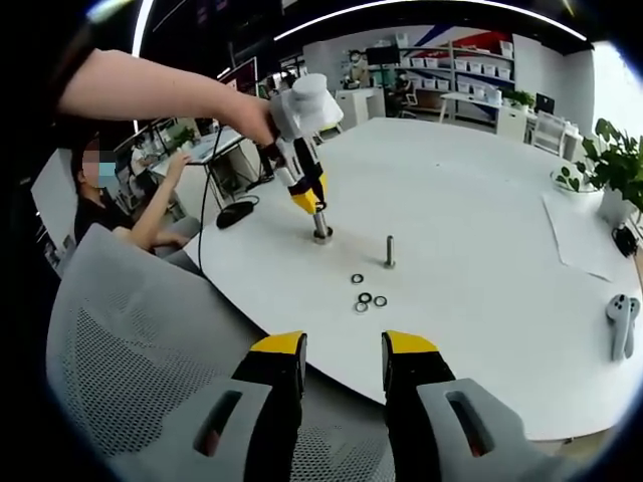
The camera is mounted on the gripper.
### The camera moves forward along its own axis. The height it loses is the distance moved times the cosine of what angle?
48°

